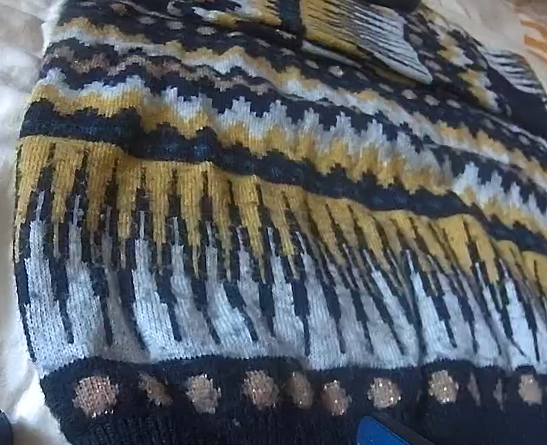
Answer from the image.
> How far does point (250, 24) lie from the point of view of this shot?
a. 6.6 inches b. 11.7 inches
b. 11.7 inches
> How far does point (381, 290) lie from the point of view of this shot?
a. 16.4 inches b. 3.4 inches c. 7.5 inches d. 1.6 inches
c. 7.5 inches
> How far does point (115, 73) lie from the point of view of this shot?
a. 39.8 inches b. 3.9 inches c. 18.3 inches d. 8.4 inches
d. 8.4 inches
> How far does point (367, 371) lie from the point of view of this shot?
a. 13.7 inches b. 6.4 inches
b. 6.4 inches
